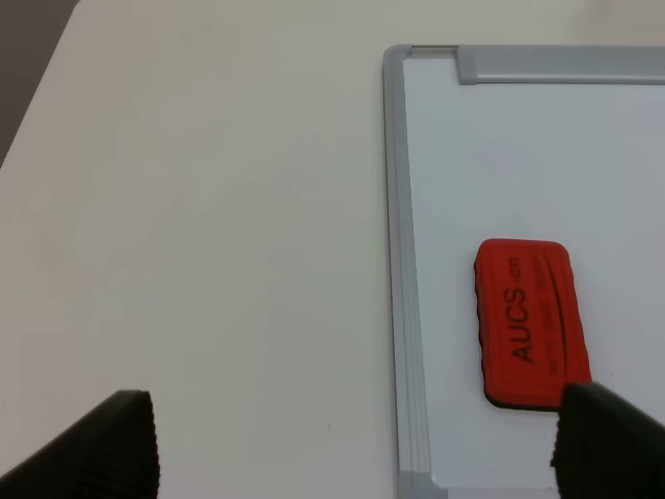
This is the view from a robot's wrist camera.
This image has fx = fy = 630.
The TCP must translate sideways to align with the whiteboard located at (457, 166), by 9 centimetres to the right.
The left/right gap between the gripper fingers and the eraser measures 11 centimetres to the right.
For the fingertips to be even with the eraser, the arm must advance 22 centimetres.
